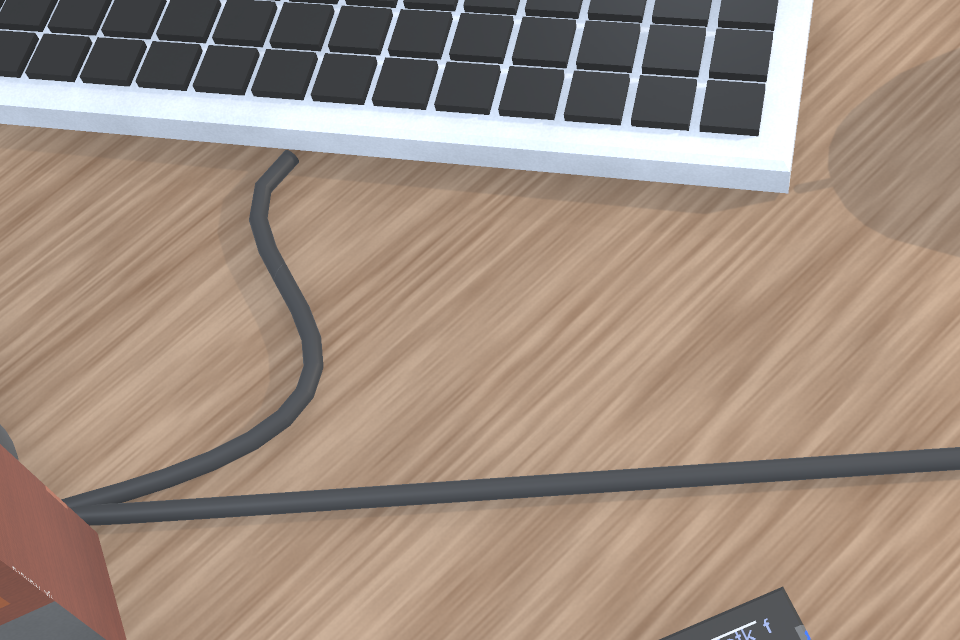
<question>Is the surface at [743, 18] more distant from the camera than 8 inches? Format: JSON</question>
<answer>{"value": true}</answer>
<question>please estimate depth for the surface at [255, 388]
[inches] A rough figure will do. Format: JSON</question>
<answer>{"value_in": 14}</answer>
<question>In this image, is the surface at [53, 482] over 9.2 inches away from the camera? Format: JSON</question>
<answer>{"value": true}</answer>
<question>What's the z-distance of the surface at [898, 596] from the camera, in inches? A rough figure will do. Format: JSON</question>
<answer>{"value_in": 12}</answer>
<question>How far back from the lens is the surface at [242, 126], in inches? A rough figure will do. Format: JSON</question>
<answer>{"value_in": 16}</answer>
